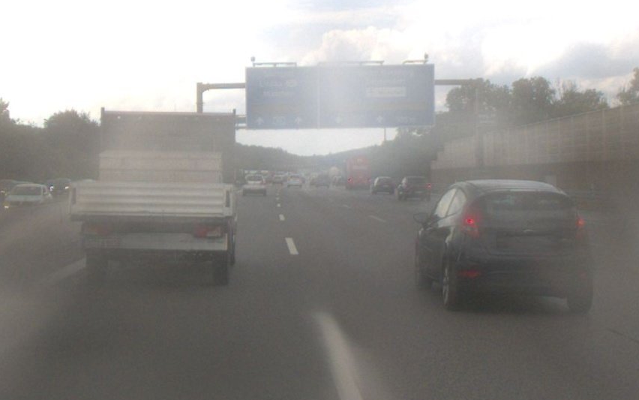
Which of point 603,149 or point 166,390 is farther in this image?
point 603,149

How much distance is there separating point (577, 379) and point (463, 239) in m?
2.86

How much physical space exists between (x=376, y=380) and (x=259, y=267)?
35.9 feet

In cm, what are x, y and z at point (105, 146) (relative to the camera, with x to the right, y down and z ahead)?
(-292, -69, 1642)

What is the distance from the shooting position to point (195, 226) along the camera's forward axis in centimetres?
1387

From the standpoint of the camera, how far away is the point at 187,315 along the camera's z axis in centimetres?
1342

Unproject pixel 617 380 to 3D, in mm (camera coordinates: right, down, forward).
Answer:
(2291, 1323, 9445)

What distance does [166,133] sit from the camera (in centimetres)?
1645

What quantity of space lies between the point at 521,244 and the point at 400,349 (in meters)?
1.99

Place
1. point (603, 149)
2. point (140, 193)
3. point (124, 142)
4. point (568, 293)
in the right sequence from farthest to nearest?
point (603, 149) → point (124, 142) → point (140, 193) → point (568, 293)

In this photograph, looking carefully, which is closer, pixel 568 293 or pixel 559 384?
pixel 559 384

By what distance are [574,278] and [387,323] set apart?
1995 millimetres

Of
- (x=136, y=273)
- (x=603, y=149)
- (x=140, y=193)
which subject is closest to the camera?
(x=140, y=193)

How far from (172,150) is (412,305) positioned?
160 inches

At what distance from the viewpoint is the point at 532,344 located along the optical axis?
1153 centimetres

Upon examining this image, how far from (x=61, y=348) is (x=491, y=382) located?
3860 millimetres

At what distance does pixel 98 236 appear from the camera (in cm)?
1401

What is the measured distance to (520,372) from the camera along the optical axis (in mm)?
9805

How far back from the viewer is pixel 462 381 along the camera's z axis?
9.30m

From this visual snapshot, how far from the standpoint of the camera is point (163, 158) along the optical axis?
15714 mm

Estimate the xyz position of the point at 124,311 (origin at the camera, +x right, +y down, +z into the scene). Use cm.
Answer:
(-225, 122, 1390)

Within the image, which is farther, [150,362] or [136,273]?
[136,273]

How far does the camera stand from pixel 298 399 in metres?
8.33
